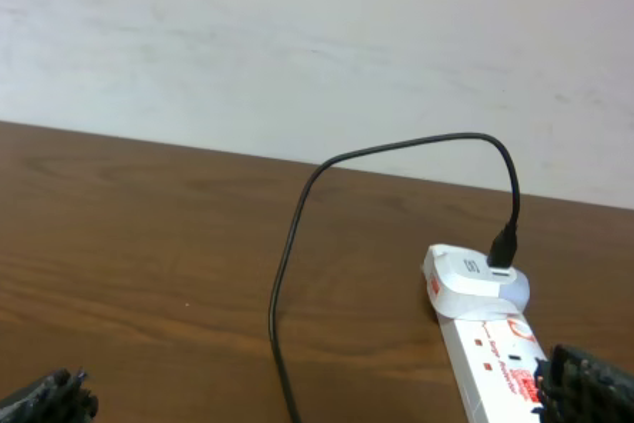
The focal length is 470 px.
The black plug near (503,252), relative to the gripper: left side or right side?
right
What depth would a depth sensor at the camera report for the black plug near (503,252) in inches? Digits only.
13.6
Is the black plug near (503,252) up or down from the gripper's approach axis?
down
